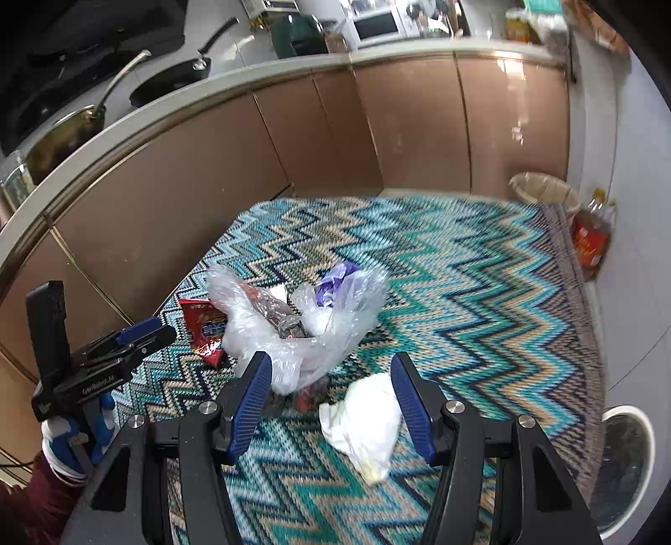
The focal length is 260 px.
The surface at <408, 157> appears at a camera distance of 103.3 centimeters.
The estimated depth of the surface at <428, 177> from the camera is 105.6 centimeters.
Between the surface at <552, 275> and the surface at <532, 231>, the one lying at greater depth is the surface at <532, 231>.
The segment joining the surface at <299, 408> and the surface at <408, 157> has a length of 116.3 centimeters.
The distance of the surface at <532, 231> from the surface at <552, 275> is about 7.7 centimeters.
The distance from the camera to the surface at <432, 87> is 72.0 centimeters.
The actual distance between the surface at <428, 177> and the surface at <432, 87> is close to 43.5 centimeters.
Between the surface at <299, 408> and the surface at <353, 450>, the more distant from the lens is the surface at <299, 408>.
